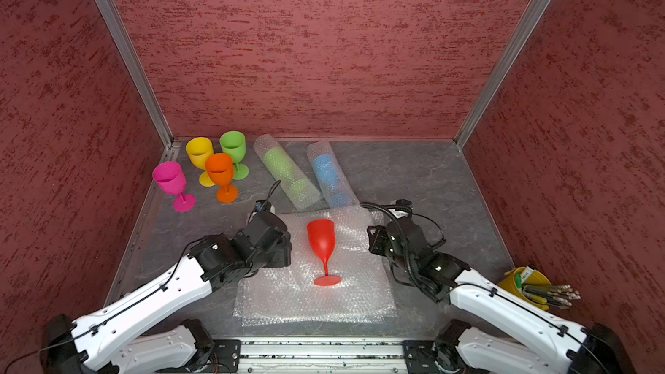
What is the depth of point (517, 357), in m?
0.538
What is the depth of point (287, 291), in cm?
83.0
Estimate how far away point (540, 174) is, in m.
0.861
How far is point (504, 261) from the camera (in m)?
0.931
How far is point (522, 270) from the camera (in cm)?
79.0
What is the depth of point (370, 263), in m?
0.885
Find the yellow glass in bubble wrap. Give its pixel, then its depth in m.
(198, 149), 1.014 m
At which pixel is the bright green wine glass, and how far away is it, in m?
(233, 142), 1.039 m
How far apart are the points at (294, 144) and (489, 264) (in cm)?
77.4
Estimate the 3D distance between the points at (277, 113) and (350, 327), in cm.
75.0
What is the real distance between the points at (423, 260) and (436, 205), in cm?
48.0
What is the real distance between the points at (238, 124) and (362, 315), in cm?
79.9
